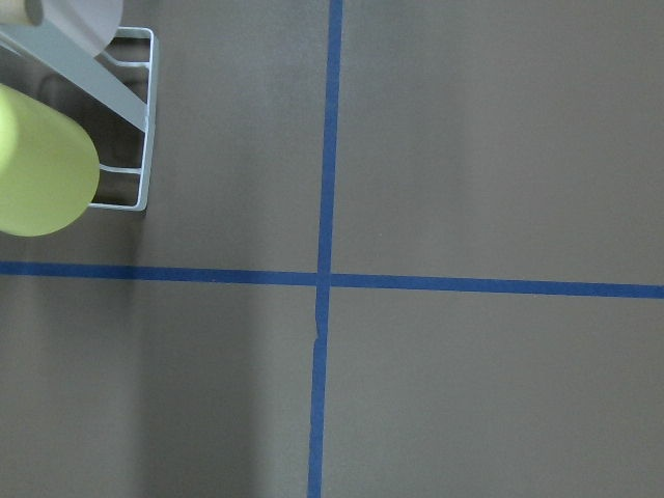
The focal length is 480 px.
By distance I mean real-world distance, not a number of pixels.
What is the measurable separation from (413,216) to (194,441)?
23.3 centimetres

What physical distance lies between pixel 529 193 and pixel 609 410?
0.176m

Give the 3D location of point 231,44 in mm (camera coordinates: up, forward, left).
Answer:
(154, 363, 77)

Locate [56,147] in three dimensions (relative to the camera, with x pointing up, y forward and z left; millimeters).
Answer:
(49, 237, 137)

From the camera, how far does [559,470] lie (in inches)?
14.25

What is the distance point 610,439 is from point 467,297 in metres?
0.154

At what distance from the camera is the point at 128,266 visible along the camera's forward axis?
356mm

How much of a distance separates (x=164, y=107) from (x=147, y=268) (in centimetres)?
12.1

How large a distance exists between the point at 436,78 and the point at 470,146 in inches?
2.31

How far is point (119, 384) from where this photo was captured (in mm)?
353

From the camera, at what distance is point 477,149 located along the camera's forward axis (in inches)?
14.44

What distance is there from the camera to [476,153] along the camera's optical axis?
1.203ft

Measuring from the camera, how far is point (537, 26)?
37.1 centimetres

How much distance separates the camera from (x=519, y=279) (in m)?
0.365

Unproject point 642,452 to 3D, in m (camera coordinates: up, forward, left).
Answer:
(-0.157, 0.364, -0.236)

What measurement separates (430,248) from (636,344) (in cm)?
17.5

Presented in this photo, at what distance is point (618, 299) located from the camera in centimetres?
36.7

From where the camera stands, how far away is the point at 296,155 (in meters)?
0.362
